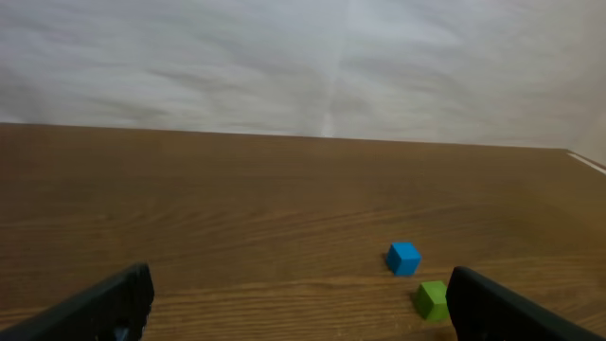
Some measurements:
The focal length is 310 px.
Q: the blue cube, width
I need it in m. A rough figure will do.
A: I'd put it at 0.04 m.
